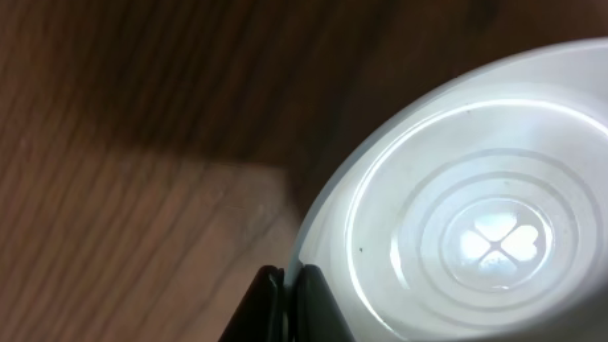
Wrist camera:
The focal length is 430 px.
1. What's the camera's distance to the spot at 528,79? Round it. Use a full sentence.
The range from the camera to the spot at 528,79 is 0.11 m.
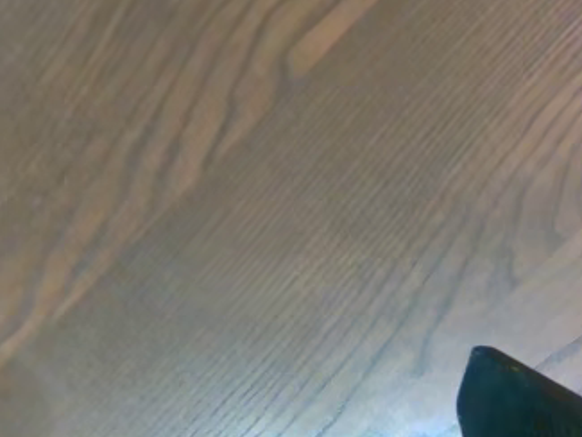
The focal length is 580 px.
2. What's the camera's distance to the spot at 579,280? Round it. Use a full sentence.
The range from the camera to the spot at 579,280 is 0.38 m.
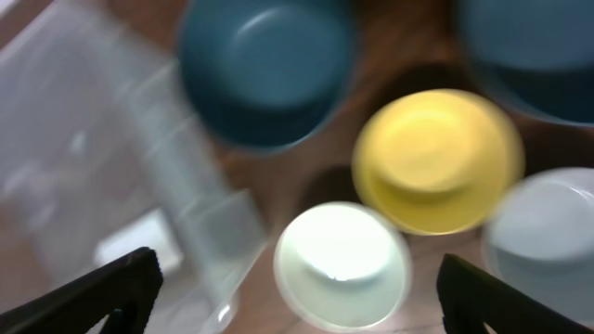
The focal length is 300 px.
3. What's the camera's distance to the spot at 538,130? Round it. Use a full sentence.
The range from the camera to the spot at 538,130 is 0.26 m.
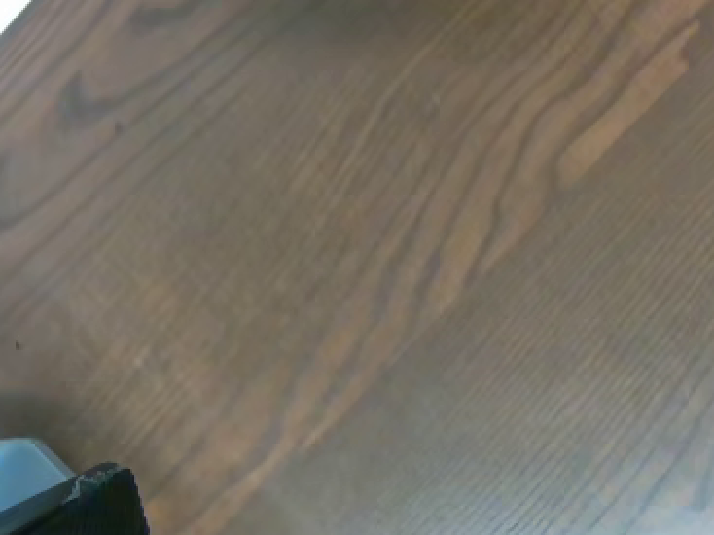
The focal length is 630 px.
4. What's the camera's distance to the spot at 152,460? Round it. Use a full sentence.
The range from the camera to the spot at 152,460 is 0.41 m.
